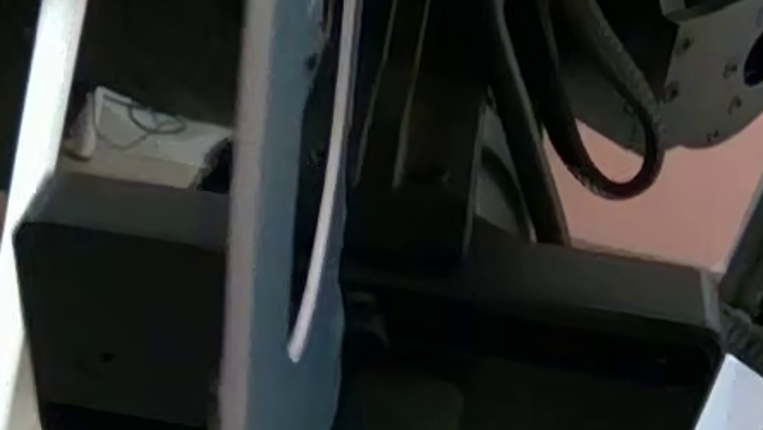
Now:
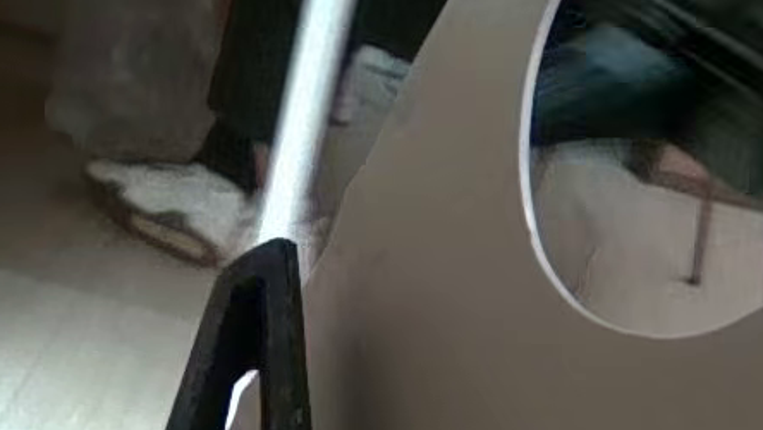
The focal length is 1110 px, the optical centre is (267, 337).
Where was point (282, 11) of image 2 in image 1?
[11, 54]
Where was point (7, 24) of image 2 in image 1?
out of view
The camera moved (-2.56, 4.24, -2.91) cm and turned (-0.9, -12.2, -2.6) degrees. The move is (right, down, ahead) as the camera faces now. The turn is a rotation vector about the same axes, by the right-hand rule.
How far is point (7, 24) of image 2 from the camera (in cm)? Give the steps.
Same point in image 1: out of view, so can't triangulate
Depth ≈ 218.3 cm
